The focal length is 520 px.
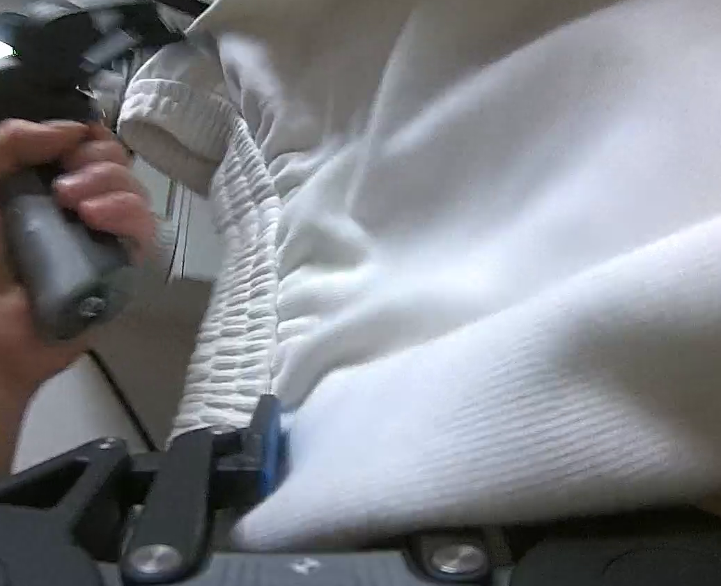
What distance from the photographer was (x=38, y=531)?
0.176ft

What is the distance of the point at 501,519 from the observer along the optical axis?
0.07 meters

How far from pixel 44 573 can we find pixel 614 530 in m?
0.07

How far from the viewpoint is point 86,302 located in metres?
0.19

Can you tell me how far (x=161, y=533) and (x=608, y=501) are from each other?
0.199ft

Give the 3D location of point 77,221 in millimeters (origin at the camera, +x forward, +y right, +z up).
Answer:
(205, -125, 32)

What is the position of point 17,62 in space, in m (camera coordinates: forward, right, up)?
(0.209, -0.178, 0.123)

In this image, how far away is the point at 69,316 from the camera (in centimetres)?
18.5

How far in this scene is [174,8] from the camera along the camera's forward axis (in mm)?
895

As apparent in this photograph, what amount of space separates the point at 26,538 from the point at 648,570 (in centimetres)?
7.9

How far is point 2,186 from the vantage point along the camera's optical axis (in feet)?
0.64

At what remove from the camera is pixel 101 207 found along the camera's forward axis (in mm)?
207

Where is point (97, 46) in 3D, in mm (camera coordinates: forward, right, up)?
(251, -152, 146)

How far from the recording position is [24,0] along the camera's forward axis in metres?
1.27

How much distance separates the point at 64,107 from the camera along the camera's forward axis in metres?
0.24

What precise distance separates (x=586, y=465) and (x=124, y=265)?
7.92 inches

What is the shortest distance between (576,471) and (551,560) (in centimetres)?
1.3
